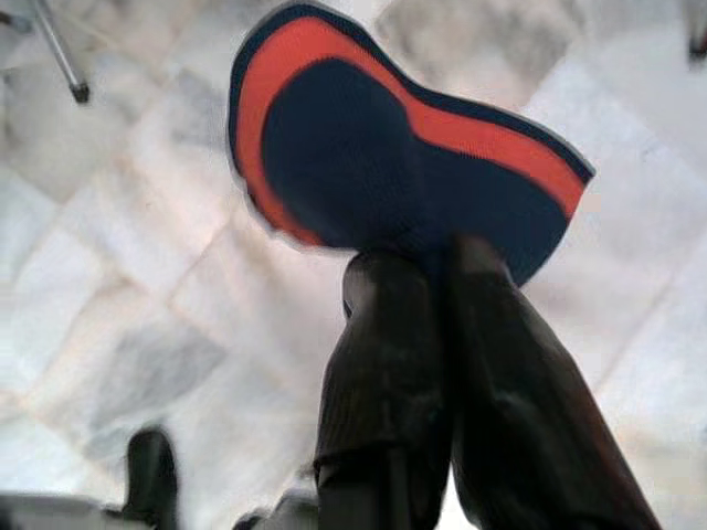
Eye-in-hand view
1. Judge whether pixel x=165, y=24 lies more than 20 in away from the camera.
Yes
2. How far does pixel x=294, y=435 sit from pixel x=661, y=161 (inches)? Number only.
27.6
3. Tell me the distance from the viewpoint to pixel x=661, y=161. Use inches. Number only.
27.3
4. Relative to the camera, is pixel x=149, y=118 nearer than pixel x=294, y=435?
No
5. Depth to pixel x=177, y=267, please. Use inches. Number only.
28.3
